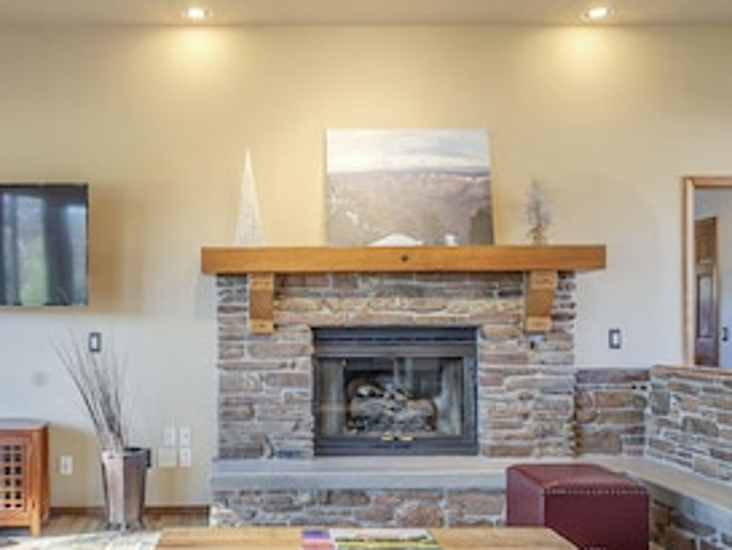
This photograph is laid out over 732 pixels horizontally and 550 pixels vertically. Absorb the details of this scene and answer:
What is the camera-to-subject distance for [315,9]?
4215 millimetres

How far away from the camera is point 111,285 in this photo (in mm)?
4164

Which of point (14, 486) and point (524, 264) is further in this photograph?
point (524, 264)

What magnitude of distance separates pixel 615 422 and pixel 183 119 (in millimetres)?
3208

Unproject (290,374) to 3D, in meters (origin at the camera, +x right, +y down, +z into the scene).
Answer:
(-0.48, 0.60, 4.19)

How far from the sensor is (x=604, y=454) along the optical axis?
4.52 meters

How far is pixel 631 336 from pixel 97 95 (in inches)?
142

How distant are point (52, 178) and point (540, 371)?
3179mm

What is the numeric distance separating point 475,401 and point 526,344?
1.48 ft

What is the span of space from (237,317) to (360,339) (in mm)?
762

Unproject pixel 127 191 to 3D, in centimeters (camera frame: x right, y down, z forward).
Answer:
(-149, -50, 420)

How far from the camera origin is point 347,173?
4.39 m

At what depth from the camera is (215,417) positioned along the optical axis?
4.19 meters

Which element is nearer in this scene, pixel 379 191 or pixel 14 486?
pixel 14 486

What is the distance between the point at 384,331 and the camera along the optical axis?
4.37 m

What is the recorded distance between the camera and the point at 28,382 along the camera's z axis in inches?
159

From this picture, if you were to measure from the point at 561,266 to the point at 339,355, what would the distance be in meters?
1.37

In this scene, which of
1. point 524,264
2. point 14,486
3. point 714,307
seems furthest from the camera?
point 714,307

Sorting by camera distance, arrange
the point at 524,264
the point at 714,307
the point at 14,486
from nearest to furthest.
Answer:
the point at 14,486 → the point at 524,264 → the point at 714,307

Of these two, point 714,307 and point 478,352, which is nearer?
point 478,352

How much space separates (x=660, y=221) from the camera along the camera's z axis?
15.7 ft

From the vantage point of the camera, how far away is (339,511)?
381 cm

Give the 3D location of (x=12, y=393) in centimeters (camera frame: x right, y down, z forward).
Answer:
(-218, 73, 401)
